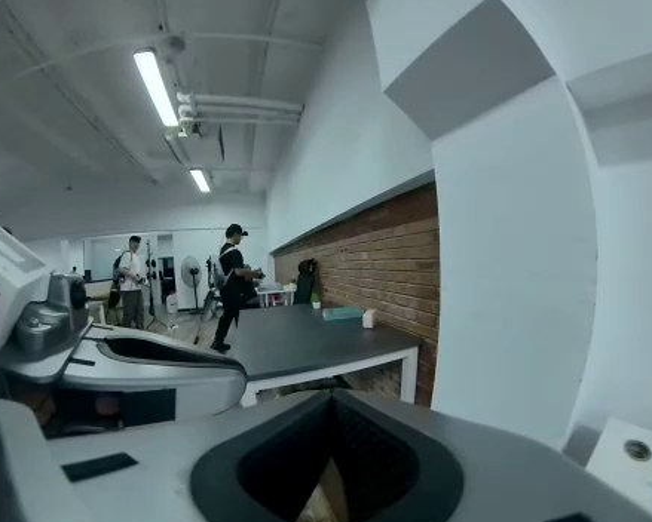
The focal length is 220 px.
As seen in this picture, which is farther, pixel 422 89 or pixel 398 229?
pixel 398 229

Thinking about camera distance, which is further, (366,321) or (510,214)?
(366,321)

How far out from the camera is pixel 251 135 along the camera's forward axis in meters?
3.300

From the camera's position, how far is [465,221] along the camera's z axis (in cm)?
54.7

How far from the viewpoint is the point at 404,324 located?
1067 mm

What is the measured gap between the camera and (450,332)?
0.589 meters

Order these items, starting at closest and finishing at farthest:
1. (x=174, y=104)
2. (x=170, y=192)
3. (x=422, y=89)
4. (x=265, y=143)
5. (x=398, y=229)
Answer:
(x=422, y=89), (x=398, y=229), (x=174, y=104), (x=265, y=143), (x=170, y=192)

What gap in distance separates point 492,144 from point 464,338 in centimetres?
51.7

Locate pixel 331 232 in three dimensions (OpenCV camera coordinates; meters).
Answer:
(0.051, -0.253, 1.944)

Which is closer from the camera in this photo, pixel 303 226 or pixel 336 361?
pixel 336 361

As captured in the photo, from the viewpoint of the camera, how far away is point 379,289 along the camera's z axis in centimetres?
128.7

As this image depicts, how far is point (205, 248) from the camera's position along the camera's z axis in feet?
17.007

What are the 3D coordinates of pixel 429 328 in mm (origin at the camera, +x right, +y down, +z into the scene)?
(459, 294, 906)

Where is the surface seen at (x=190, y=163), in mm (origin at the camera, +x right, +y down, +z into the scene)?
(-2146, -1580, 3169)

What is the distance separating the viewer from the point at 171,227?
16.094ft

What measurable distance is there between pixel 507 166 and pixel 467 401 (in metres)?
0.628

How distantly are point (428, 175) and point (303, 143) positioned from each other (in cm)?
179.0

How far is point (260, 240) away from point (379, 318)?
471.2cm

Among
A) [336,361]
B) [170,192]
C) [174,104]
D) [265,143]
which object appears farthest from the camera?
[170,192]

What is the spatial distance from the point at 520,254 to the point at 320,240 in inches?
74.38

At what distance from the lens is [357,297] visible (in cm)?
154.4

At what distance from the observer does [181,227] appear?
498.3 centimetres

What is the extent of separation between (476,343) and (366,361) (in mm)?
442
